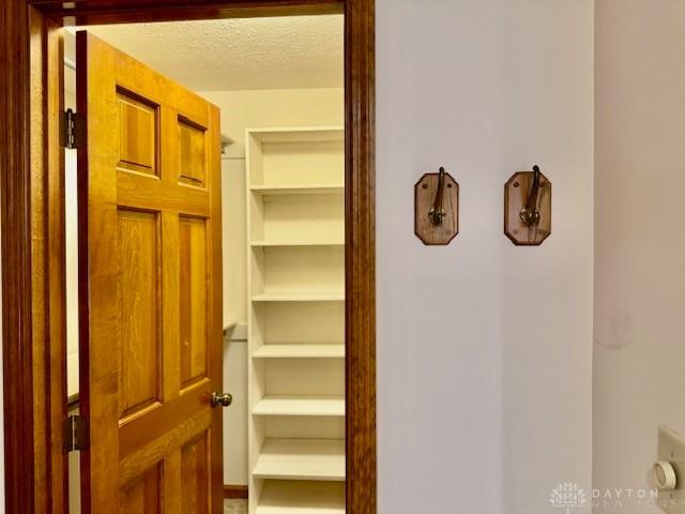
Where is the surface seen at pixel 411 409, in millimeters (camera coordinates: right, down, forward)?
(155, 342, 1227)

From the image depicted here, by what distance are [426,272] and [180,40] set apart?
6.02ft

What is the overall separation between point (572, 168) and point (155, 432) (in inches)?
53.7

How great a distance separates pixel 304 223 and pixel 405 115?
6.54 feet

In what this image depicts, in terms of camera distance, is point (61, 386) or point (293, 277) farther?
point (293, 277)

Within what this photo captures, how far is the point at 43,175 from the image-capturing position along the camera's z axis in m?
1.30

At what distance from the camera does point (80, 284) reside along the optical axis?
1.39 metres

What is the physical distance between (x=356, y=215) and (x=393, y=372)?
36 centimetres

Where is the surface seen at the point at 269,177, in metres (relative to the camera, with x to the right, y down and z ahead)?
(-0.43, -0.47, 3.20)

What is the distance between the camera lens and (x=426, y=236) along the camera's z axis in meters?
1.21

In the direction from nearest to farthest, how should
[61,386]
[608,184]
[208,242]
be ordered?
[608,184], [61,386], [208,242]

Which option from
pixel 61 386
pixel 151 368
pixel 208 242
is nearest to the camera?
pixel 61 386

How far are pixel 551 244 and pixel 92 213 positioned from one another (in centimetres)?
112

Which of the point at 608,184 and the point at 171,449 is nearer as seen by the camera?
the point at 608,184

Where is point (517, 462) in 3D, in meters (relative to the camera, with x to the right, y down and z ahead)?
(0.39, 0.45, 1.21)

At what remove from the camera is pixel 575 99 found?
120cm

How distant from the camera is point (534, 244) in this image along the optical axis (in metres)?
1.20

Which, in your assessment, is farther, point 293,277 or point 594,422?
point 293,277

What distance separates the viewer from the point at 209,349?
2.00 metres

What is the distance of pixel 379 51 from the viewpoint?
122 cm

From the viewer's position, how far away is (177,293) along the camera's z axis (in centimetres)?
175

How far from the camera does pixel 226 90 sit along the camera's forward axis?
3.28 metres

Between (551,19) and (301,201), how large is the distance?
2.11 meters
